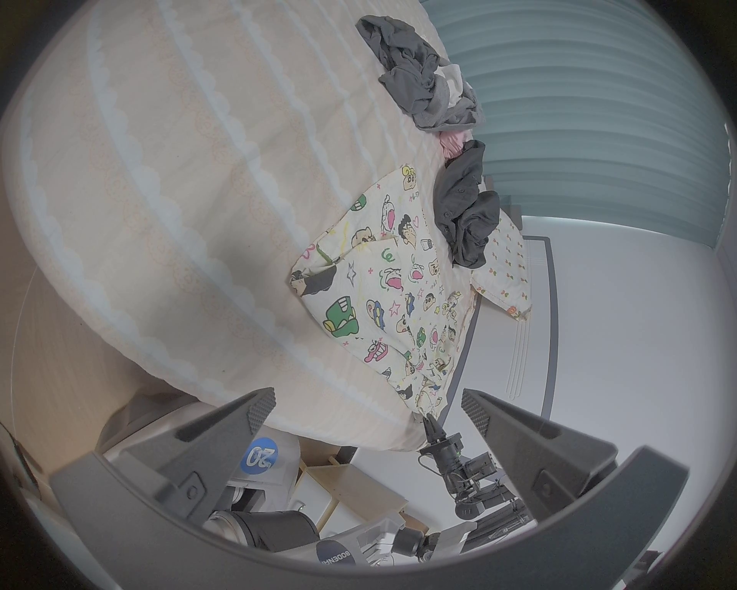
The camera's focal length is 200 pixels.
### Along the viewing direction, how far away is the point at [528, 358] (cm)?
74 centimeters, roughly.

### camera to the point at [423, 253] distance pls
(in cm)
38 centimeters.

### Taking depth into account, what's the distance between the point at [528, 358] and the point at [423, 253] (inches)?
Straight line: 32 inches.

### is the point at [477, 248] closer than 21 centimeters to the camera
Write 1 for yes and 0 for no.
0

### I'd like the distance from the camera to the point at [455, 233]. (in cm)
Its depth is about 48 centimeters.

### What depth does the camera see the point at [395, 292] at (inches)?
Somewhere near 12 inches.

